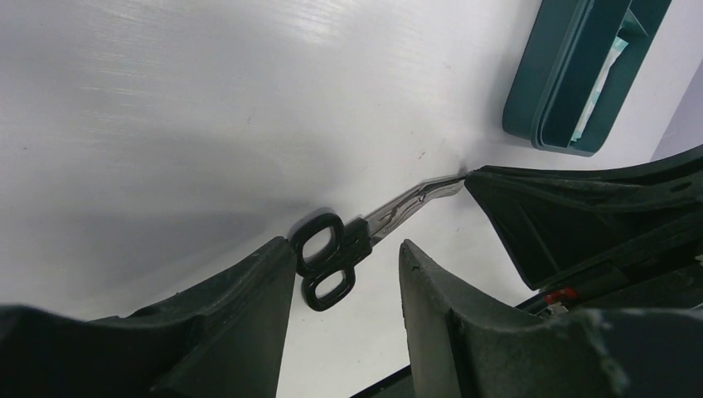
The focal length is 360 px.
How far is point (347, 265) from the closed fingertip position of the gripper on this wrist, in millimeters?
58

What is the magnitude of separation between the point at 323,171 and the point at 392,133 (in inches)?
1.78

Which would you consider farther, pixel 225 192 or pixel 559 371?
pixel 225 192

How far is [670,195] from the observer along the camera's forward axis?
0.502 feet

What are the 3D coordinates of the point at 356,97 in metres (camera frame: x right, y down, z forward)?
(0.000, -0.049, 0.165)

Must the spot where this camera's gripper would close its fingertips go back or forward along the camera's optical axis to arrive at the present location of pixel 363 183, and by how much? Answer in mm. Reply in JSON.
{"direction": "forward", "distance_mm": 41}

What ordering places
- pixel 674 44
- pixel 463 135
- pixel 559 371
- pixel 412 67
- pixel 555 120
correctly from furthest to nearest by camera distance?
pixel 674 44
pixel 555 120
pixel 463 135
pixel 412 67
pixel 559 371

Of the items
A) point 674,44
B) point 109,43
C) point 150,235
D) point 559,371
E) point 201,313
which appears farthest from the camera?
point 674,44

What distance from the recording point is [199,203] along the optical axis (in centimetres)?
13.8

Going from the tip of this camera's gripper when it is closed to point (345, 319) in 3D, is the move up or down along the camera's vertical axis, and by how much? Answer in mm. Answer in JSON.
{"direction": "down", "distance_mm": 58}

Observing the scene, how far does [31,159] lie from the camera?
0.101 metres

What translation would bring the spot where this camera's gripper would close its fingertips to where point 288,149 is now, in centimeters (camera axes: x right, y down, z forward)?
(-2.4, -3.9, 0.4)

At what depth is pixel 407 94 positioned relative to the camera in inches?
7.30

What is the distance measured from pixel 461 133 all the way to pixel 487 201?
0.152 feet

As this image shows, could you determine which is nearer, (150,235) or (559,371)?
(559,371)

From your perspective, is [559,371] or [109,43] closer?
[559,371]

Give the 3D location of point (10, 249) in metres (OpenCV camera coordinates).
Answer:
(-0.103, 0.014, 0.106)

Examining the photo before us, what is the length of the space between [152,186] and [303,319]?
0.115m

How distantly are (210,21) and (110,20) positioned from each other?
0.092 feet

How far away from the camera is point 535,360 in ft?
0.129

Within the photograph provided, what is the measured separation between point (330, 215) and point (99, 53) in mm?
112

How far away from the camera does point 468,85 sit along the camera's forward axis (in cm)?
21.5

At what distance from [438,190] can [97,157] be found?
0.185 metres

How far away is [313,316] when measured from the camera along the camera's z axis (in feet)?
0.686

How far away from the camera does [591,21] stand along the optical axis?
0.271 meters

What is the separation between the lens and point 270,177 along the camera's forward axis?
153mm

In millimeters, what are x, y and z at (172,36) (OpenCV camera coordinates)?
(-57, -52, 111)
